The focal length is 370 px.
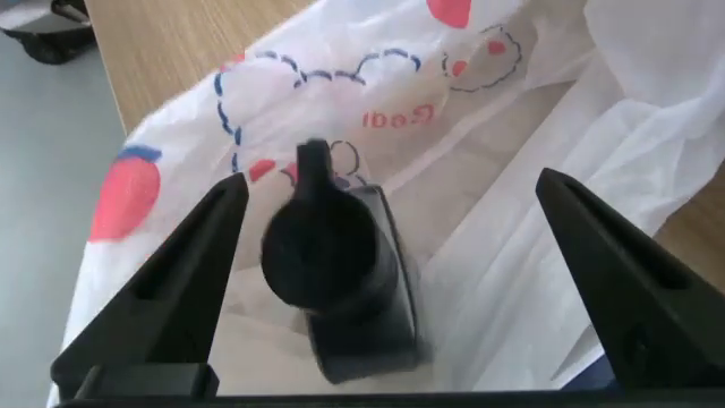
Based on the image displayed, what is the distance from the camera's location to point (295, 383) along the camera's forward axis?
0.633ft

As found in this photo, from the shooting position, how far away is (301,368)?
0.643ft
